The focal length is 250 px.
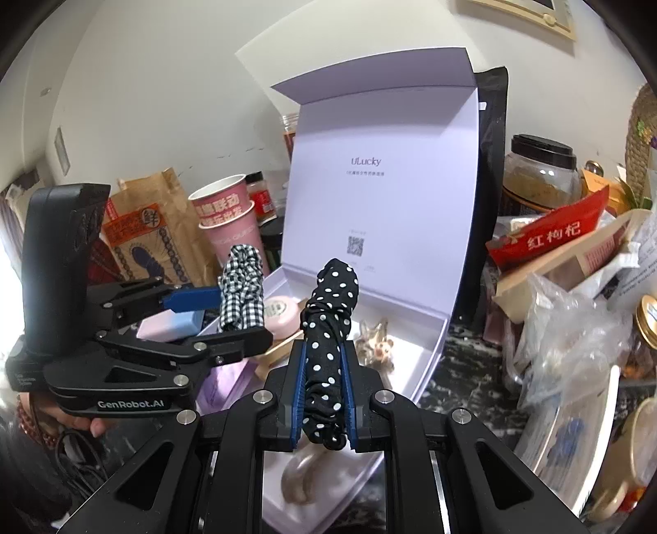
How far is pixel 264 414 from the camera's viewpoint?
71 millimetres

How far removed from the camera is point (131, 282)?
165 mm

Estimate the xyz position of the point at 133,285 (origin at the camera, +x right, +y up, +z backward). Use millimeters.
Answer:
(-153, -4, -161)

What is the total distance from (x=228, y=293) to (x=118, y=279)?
3.012 feet

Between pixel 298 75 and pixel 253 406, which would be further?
pixel 298 75

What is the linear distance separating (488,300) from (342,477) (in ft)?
0.872

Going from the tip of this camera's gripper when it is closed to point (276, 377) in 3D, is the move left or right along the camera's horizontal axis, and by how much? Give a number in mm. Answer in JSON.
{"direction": "left", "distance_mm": 20}

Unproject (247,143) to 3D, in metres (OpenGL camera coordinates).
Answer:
(-0.178, 0.321, -0.512)

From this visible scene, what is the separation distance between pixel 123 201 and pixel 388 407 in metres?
0.409

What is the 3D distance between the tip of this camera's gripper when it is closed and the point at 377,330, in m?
0.135

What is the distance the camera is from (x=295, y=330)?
25.8cm

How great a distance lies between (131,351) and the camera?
10.0 centimetres

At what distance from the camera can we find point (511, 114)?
10.63 inches

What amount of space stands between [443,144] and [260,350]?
0.739ft

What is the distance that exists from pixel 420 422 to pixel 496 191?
20.3cm

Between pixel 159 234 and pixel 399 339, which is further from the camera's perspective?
pixel 159 234

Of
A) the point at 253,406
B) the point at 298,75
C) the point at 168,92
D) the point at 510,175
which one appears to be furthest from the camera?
the point at 168,92

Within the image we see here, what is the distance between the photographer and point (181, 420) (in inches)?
2.40

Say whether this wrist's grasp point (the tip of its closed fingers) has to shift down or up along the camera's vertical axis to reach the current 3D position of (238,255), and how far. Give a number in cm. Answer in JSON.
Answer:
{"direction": "up", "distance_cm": 5.7}

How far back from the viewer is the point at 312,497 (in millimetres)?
154

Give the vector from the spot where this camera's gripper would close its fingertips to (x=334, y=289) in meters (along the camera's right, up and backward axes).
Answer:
(0.005, 0.032, -0.006)

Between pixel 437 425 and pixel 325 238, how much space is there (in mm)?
242

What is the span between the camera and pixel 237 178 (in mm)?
339

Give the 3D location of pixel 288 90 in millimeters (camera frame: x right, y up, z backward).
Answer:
(-43, 231, -242)

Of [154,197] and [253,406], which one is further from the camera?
[154,197]

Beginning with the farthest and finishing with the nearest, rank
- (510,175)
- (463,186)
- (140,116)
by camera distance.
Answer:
(140,116)
(510,175)
(463,186)

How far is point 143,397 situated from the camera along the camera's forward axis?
0.080 metres
